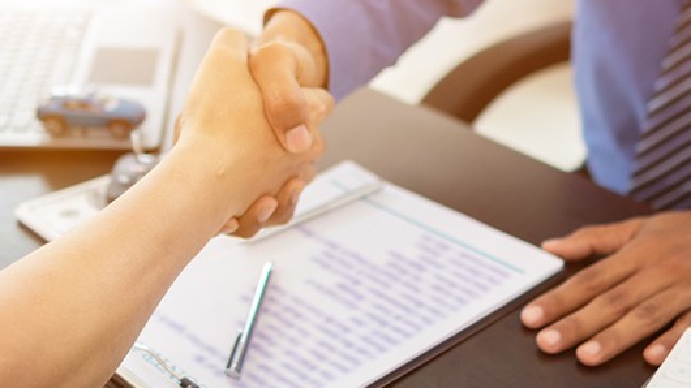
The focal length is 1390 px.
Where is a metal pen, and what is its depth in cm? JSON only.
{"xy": [248, 327], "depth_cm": 112.3}
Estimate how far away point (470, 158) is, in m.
1.446
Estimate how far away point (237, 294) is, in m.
1.187
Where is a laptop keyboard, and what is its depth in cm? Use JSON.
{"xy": [13, 70], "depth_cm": 157.9}
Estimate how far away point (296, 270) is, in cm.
122.6
